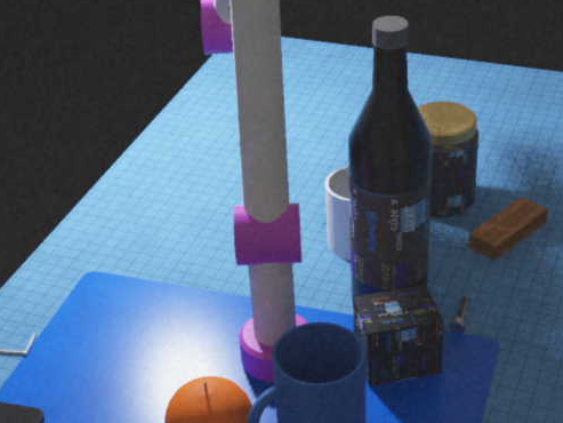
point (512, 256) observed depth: 116.5 centimeters.
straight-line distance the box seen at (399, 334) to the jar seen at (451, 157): 26.2 centimeters.
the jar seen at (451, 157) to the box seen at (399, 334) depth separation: 18.7 centimeters.
